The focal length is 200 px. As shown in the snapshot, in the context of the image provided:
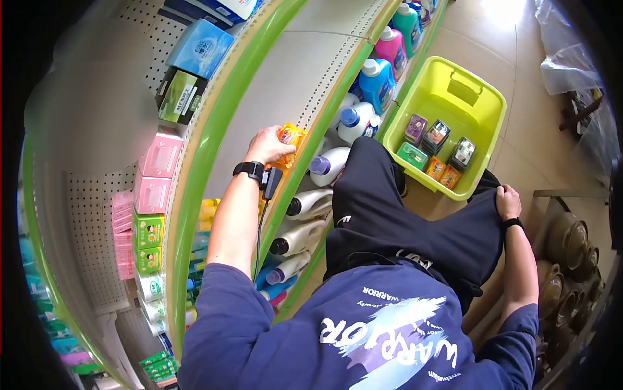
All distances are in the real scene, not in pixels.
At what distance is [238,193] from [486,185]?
2.566ft

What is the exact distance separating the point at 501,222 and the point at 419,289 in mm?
313

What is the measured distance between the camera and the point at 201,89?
0.227 metres

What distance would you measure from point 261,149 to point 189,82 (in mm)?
205

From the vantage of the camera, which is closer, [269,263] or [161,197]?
[161,197]

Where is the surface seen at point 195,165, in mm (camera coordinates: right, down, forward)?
(-180, -54, 238)

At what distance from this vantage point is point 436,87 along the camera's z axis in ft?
2.285

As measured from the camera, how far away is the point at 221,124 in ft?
0.751

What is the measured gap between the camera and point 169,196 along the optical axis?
27.5 cm

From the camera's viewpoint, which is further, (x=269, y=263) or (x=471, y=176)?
(x=269, y=263)

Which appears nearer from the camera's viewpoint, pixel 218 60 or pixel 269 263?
pixel 218 60

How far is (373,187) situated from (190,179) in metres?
0.366

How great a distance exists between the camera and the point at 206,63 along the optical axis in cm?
20.2

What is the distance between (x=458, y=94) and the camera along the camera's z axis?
2.103ft

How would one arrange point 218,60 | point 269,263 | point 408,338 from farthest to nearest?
point 269,263
point 218,60
point 408,338

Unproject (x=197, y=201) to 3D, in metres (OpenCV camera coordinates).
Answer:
(-0.191, -0.004, 0.262)

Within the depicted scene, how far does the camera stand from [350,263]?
396 millimetres

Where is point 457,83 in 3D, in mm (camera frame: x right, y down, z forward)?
(574, -510, 582)

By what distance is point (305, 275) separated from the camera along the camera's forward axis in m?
0.925

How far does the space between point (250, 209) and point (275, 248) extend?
324 millimetres

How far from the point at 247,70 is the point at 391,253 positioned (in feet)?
1.340

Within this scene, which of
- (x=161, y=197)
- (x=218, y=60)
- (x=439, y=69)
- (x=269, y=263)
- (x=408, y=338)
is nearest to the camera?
(x=408, y=338)

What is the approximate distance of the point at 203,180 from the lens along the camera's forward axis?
254mm
